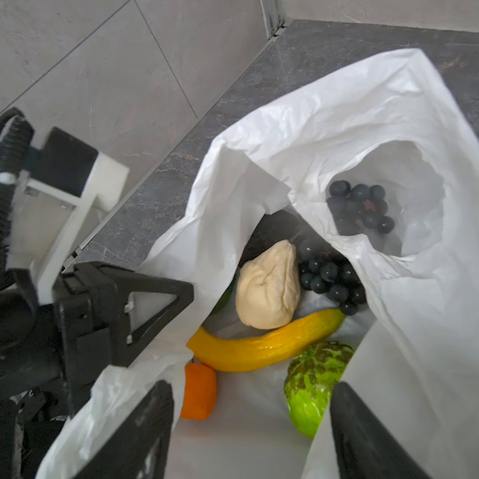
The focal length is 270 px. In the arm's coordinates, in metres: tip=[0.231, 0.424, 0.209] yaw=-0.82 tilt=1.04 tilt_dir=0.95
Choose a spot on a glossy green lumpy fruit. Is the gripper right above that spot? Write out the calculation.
Glossy green lumpy fruit: at (312, 382)
Spot straight below the gripper: (306, 403)
Error right in the image: about 0.007 m
Error up in the image: about 0.013 m
Image right, in the arm's axes = (cos(yaw), sin(yaw)) = (cos(-0.82), sin(-0.82)) = (0.682, -0.731)
Image up, in the arm's axes = (-sin(yaw), cos(yaw)) = (0.731, 0.682)
Move = error right * image right + error up * image up = 0.007 * (0.682, -0.731) + 0.013 * (0.731, 0.682) = (0.014, 0.004) m
Target = tip + move = (0.231, 0.424) + (0.014, 0.004) = (0.245, 0.428) m
Length of the move = sqrt(0.014^2 + 0.004^2) = 0.015 m
Lined up (within 0.02 m)? 0.015 < 0.02, so yes
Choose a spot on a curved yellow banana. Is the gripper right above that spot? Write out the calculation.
Curved yellow banana: at (268, 341)
Spot straight below the gripper: (306, 403)
Error right in the image: about -0.037 m
Error up in the image: about 0.051 m
Image right, in the arm's axes = (cos(yaw), sin(yaw)) = (cos(-0.82), sin(-0.82)) = (0.682, -0.731)
Image up, in the arm's axes = (-sin(yaw), cos(yaw)) = (0.731, 0.682)
Move = error right * image right + error up * image up = -0.037 * (0.682, -0.731) + 0.051 * (0.731, 0.682) = (0.012, 0.062) m
Target = tip + move = (0.231, 0.424) + (0.012, 0.062) = (0.243, 0.486) m
Length of the move = sqrt(0.012^2 + 0.062^2) = 0.063 m
Lined up (within 0.02 m)? 0.063 >= 0.02, so no
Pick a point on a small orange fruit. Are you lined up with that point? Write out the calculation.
Small orange fruit: at (198, 391)
Spot straight below the gripper: (306, 403)
Error right in the image: about -0.106 m
Error up in the image: about 0.010 m
Image right, in the arm's axes = (cos(yaw), sin(yaw)) = (cos(-0.82), sin(-0.82)) = (0.682, -0.731)
Image up, in the arm's axes = (-sin(yaw), cos(yaw)) = (0.731, 0.682)
Move = error right * image right + error up * image up = -0.106 * (0.682, -0.731) + 0.010 * (0.731, 0.682) = (-0.065, 0.084) m
Target = tip + move = (0.231, 0.424) + (-0.065, 0.084) = (0.166, 0.508) m
Length of the move = sqrt((-0.065)^2 + 0.084^2) = 0.106 m
Lined up (within 0.02 m)? 0.106 >= 0.02, so no
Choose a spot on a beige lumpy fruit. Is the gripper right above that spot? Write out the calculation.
Beige lumpy fruit: at (269, 286)
Spot straight below the gripper: (306, 403)
Error right in the image: about -0.025 m
Error up in the image: about 0.092 m
Image right, in the arm's axes = (cos(yaw), sin(yaw)) = (cos(-0.82), sin(-0.82)) = (0.682, -0.731)
Image up, in the arm's axes = (-sin(yaw), cos(yaw)) = (0.731, 0.682)
Move = error right * image right + error up * image up = -0.025 * (0.682, -0.731) + 0.092 * (0.731, 0.682) = (0.050, 0.081) m
Target = tip + move = (0.231, 0.424) + (0.050, 0.081) = (0.281, 0.505) m
Length of the move = sqrt(0.050^2 + 0.081^2) = 0.095 m
Lined up (within 0.02 m)? 0.095 >= 0.02, so no
